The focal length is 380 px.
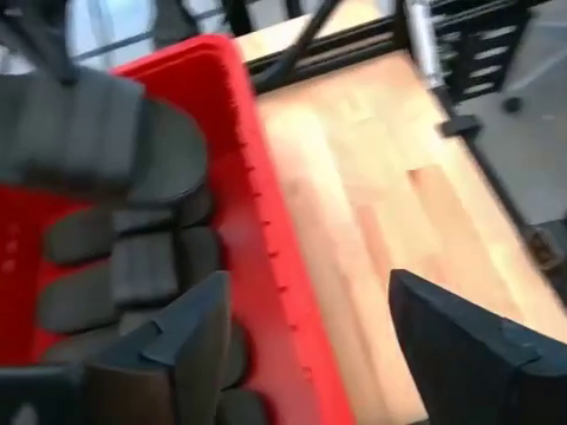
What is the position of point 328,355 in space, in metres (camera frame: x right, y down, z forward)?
(0.031, 0.099, 0.262)

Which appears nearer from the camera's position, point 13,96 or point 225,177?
point 13,96

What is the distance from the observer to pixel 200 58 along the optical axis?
1.557 ft

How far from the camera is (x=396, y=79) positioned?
25.47 inches

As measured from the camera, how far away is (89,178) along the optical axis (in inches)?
11.44

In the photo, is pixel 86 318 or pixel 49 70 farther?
pixel 86 318

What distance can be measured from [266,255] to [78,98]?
30.5 cm

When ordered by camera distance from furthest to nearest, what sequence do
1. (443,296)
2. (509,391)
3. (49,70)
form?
(49,70), (443,296), (509,391)

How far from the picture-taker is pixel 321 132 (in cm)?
62.3

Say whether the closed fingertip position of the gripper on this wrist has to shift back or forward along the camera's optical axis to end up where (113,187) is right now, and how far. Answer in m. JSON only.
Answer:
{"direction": "forward", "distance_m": 0.189}

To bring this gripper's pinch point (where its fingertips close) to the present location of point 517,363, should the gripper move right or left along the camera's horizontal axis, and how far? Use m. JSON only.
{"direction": "right", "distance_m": 0.029}

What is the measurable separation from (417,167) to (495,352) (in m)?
0.53

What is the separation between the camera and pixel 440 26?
0.66m

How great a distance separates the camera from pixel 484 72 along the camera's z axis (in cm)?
75.5

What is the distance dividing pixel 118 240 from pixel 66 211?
162mm

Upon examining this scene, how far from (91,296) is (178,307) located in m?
0.51

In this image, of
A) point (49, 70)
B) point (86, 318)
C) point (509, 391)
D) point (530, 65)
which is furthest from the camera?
point (530, 65)

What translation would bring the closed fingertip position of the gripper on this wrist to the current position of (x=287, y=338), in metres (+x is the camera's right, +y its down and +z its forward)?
(-0.003, 0.133, 0.355)

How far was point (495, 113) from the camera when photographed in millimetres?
1510

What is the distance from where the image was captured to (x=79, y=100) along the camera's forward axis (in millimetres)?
291

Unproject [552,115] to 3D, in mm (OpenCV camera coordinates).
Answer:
(1017, -369, 1457)

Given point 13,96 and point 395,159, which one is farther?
point 395,159

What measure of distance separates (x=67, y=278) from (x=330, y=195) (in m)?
0.40

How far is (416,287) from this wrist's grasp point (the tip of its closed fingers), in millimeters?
30

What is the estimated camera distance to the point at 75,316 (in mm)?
510

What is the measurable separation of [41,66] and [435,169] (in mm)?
485

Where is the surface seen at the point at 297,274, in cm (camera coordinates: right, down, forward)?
(1.0, 4.9, 30.0)
